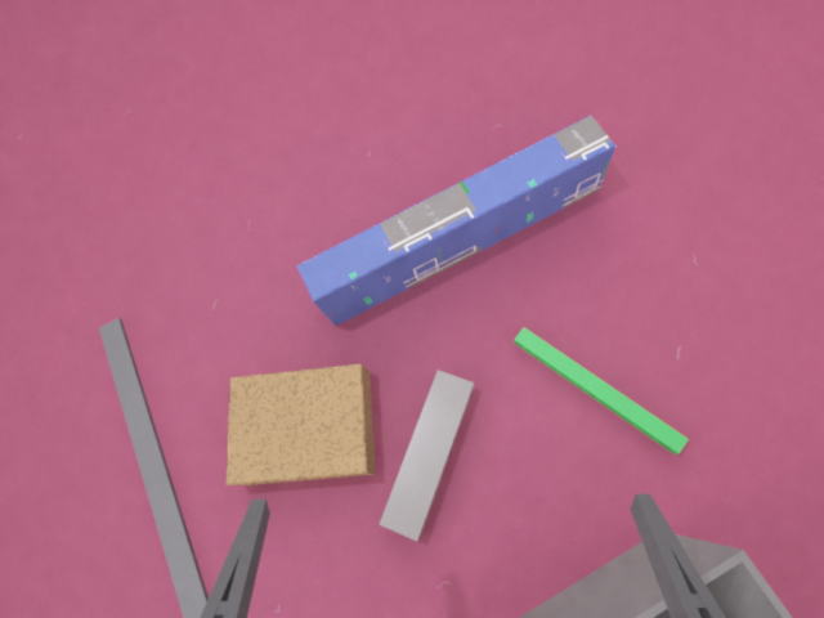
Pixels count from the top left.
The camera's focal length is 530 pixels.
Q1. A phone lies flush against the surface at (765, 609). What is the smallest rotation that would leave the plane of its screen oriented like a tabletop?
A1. 90 deg.

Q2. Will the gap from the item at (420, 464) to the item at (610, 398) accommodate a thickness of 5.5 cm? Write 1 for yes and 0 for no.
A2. 0

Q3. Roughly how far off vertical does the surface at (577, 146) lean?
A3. 90 deg.

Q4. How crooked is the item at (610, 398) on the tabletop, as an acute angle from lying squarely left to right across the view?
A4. 39 deg.

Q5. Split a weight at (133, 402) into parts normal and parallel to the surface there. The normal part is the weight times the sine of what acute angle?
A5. 90 deg.

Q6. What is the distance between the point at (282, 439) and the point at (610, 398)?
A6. 16.4 cm.

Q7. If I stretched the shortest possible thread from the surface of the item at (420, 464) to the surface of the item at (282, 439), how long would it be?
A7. 1.3 cm.

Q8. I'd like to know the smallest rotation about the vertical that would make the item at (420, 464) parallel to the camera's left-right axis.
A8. 68 deg.

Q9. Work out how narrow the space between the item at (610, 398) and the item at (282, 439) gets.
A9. 8.0 cm.

